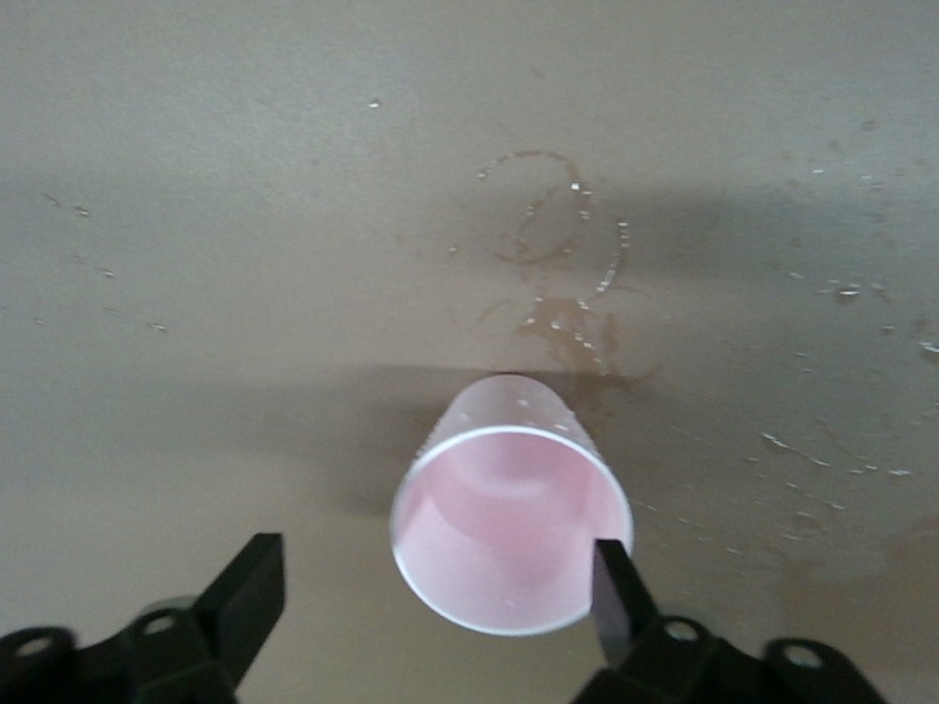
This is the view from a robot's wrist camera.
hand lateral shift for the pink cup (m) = right 0.008
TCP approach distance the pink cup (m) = 0.052
